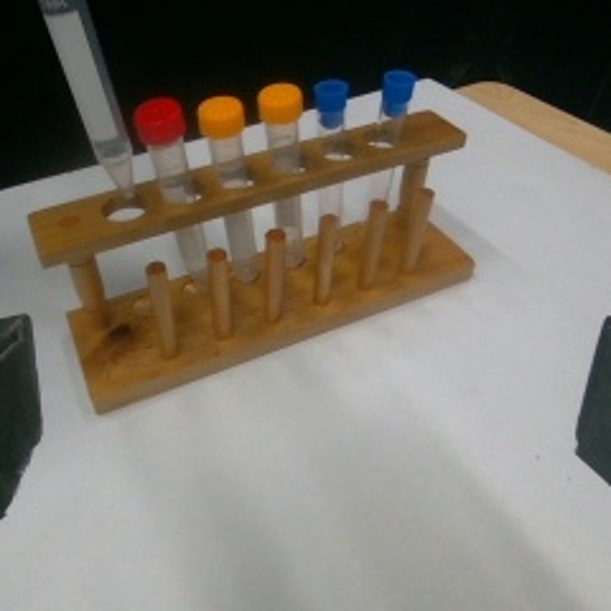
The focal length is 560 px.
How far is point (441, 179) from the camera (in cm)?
43.4
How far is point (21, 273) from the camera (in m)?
0.367
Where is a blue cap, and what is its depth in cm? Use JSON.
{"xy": [400, 80], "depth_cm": 28.3}
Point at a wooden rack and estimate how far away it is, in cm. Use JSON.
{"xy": [159, 337], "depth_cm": 28.3}
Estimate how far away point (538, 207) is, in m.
0.404
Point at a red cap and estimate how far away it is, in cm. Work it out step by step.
Position in the image: (159, 118)
Edge pixels: (136, 120), (184, 120)
Span in the image = 184 - 136 = 48 px
True span ≈ 2.0 cm
Depth = focal length × true span / span in the image = 560 × 2.0 / 48 = 23.3 cm
